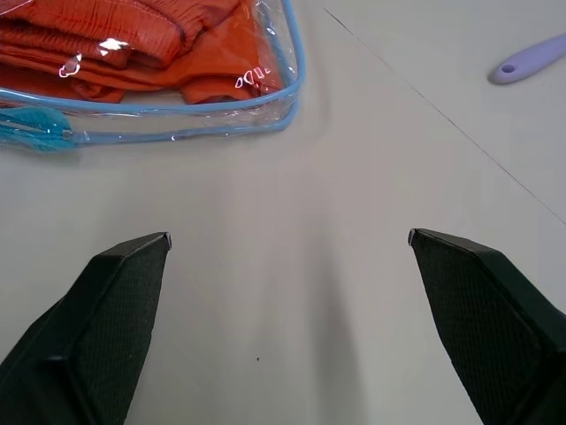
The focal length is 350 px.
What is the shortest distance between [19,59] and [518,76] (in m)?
0.30

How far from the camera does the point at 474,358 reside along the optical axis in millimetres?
72

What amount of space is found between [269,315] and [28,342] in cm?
9.1

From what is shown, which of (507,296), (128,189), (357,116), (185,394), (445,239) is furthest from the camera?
(357,116)

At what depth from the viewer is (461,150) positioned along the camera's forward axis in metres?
0.20

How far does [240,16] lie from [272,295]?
17.5 centimetres

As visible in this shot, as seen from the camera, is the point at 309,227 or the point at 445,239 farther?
the point at 309,227

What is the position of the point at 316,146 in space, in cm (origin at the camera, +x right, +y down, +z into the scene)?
(2.0, -3.5, 18.7)

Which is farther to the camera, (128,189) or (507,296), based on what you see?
(128,189)

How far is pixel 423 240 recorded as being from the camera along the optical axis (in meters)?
0.10

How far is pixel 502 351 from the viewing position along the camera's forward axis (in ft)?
0.21

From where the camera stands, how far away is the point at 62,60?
0.540 feet

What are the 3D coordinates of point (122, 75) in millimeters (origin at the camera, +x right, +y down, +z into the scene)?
(-77, -68, 173)

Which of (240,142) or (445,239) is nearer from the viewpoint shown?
(445,239)

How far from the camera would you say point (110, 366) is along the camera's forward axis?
65 millimetres

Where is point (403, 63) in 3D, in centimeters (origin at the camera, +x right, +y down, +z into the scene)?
(8.6, -10.3, 24.0)

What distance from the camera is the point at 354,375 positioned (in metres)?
0.13

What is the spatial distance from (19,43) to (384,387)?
0.21 meters

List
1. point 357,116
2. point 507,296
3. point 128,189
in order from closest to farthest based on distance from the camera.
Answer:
point 507,296
point 128,189
point 357,116

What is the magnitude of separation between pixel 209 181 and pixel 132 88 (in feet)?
0.21

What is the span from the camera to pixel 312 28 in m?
0.25

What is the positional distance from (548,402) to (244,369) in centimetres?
9.1

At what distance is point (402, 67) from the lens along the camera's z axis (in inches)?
9.35
